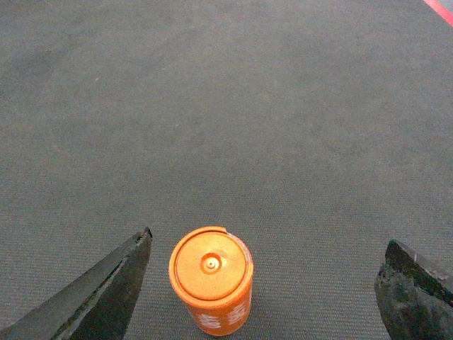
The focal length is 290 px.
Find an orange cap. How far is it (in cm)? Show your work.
Location: (211, 262)
Edges: (183, 301), (251, 255)
Apparent span = √((251 − 183)² + (301 − 255)²) = 82 px
True span ≈ 4.2 cm
Distance from the camera = focal length × true span / apparent span = 290 × 4.2 / 82 = 14.9 cm
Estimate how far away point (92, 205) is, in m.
0.280
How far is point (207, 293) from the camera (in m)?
0.144
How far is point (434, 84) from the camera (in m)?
0.419
